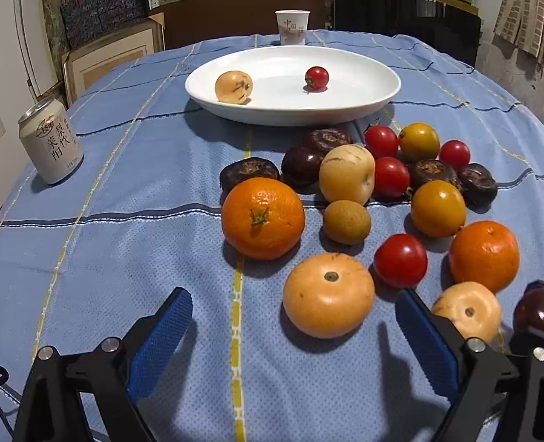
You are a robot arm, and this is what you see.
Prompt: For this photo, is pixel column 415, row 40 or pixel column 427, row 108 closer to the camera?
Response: pixel column 427, row 108

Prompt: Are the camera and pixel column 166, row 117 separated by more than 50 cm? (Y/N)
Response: N.

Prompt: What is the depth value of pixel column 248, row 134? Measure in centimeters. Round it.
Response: 24

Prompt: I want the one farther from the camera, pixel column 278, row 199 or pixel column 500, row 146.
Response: pixel column 500, row 146

